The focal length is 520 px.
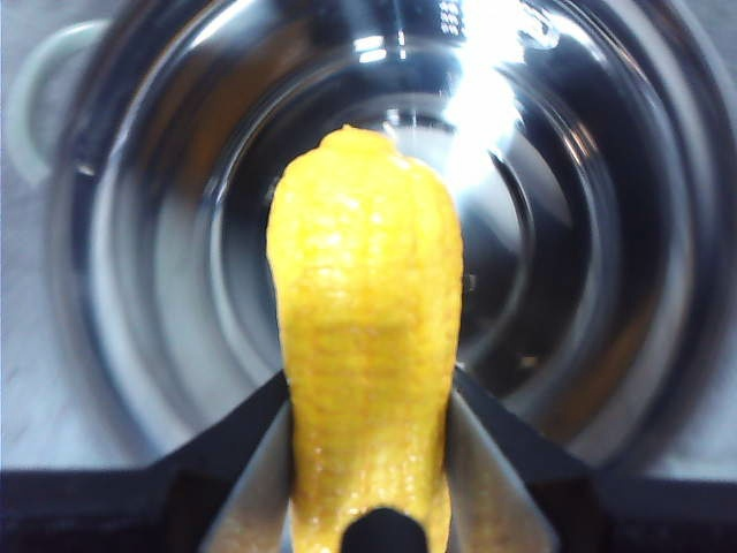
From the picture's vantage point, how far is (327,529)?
3.96 inches

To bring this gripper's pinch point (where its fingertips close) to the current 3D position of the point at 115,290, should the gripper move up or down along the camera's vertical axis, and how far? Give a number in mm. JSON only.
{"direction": "up", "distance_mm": 20}

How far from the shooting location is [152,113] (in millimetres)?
218

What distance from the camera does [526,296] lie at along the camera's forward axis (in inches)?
10.24

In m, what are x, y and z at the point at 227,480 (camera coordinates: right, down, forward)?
(-0.018, 0.025, 0.062)

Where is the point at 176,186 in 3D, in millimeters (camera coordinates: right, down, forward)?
(-93, -41, 242)

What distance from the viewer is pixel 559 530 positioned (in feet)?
0.192

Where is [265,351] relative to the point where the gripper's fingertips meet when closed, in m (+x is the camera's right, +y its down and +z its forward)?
(-0.057, 0.013, 0.130)

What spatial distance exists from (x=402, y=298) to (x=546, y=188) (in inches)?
7.24

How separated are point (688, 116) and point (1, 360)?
1.340 ft

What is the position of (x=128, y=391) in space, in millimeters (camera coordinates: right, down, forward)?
(-92, 43, 193)

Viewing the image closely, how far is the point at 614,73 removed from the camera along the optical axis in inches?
7.89

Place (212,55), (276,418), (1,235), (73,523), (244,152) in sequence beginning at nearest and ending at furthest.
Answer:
(73,523), (276,418), (212,55), (244,152), (1,235)

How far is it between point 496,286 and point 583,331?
4.7cm

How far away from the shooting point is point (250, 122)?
260 millimetres

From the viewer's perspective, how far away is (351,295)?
0.307 ft

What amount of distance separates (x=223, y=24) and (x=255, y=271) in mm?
116

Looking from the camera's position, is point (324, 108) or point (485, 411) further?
point (324, 108)

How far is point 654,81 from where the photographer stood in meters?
0.189

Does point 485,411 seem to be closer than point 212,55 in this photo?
Yes

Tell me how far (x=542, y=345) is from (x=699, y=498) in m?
0.199

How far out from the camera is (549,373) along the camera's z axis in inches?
9.63

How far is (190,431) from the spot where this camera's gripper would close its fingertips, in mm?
107

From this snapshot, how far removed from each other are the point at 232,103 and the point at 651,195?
0.619 ft

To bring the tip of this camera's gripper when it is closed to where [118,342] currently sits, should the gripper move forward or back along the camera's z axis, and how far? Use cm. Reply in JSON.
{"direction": "forward", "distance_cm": 6.4}

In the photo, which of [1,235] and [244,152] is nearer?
[244,152]

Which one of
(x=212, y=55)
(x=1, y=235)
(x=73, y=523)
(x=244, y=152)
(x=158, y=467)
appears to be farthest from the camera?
(x=1, y=235)
